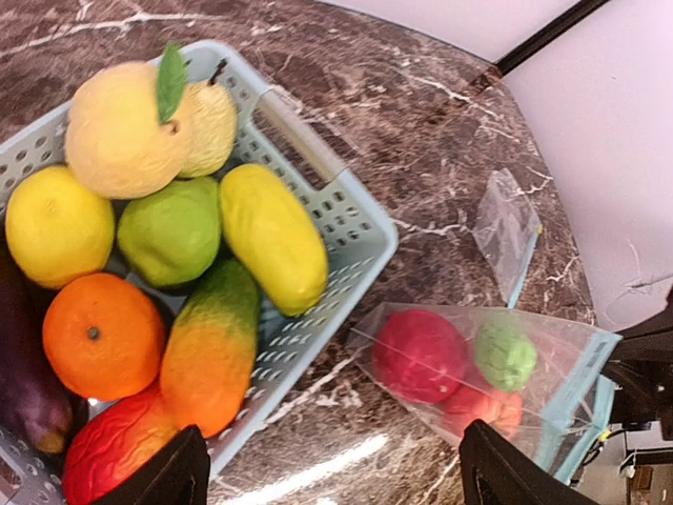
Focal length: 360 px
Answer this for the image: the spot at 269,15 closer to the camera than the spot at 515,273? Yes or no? Yes
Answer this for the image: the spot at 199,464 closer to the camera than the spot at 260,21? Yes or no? Yes
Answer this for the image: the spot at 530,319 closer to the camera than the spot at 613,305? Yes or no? Yes
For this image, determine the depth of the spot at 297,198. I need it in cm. From the lens, the spot at 297,198 is about 28.2 cm away.
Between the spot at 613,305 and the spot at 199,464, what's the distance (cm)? distance from the spot at 613,305 to the spot at 199,464 is roughly 86.5 cm
